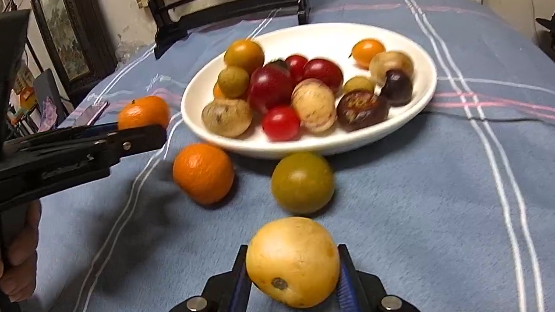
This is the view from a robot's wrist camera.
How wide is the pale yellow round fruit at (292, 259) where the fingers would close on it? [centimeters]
3.8 centimeters
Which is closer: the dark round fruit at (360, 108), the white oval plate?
the dark round fruit
